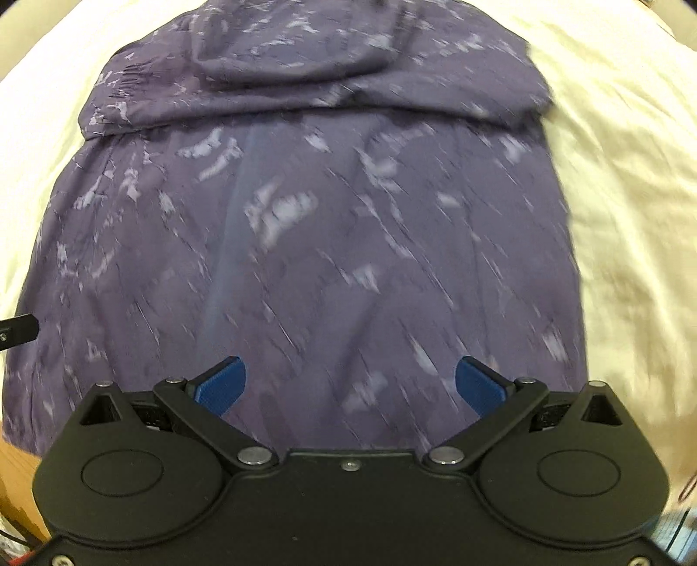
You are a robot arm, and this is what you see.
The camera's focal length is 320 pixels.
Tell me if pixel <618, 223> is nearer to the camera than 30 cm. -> Yep.
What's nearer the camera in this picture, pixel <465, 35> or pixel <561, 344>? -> Pixel <561, 344>.
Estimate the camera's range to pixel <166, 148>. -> Approximately 21.2 cm.
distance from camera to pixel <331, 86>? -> Approximately 21.0 cm.
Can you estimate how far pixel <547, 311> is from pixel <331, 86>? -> Approximately 21.6 cm.
